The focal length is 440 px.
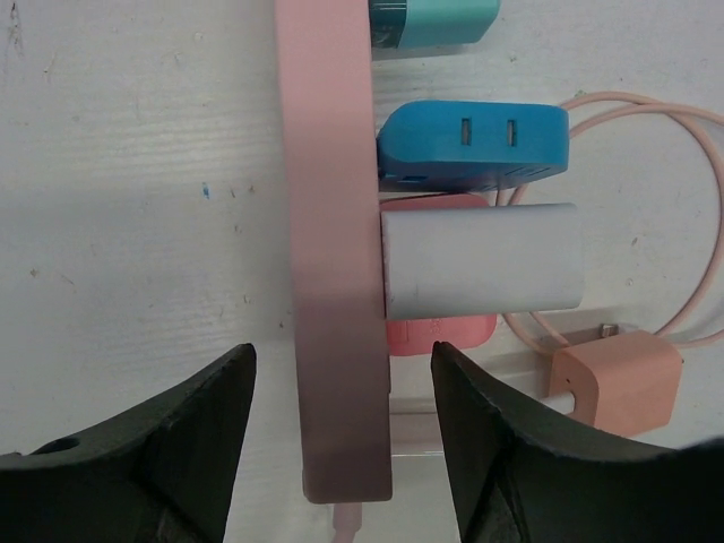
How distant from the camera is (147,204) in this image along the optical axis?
0.575 feet

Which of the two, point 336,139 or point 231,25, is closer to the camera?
point 336,139

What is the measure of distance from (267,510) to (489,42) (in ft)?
0.759

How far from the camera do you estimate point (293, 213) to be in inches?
4.86

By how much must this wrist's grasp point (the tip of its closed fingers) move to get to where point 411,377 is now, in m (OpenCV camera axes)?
(0.027, 0.023, 0.055)

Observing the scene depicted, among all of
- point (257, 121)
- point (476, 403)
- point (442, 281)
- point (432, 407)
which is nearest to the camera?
point (476, 403)

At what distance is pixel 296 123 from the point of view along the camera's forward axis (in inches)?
4.78

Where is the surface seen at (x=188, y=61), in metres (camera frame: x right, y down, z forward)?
(-0.068, -0.081, 0.165)

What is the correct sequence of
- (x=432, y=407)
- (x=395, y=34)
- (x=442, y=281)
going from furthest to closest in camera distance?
(x=432, y=407) > (x=395, y=34) > (x=442, y=281)

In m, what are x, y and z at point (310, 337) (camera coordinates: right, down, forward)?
(-0.017, 0.018, 0.127)

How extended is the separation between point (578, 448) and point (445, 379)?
0.061m

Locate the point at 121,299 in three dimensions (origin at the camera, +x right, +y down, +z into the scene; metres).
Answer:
(-0.104, 0.010, 0.183)

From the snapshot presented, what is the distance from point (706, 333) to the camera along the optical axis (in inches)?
8.36

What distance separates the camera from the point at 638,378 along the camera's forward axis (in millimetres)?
172

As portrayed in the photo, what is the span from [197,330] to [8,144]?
100 mm

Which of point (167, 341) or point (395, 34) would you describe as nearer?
point (395, 34)

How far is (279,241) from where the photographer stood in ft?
0.602

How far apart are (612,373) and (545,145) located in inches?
3.96

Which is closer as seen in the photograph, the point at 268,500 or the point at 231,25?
the point at 231,25

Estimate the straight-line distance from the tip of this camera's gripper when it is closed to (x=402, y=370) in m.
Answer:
0.061

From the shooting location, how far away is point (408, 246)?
0.118 meters

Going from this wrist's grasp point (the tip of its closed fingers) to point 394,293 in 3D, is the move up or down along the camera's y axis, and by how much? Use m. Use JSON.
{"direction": "up", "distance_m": 0.019}

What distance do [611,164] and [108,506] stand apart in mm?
207

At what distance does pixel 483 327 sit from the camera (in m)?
0.185

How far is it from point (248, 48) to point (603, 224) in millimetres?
166

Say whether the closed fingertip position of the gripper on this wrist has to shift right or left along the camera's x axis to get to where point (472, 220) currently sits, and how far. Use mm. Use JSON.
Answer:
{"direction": "right", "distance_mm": 36}

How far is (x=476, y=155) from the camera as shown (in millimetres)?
117
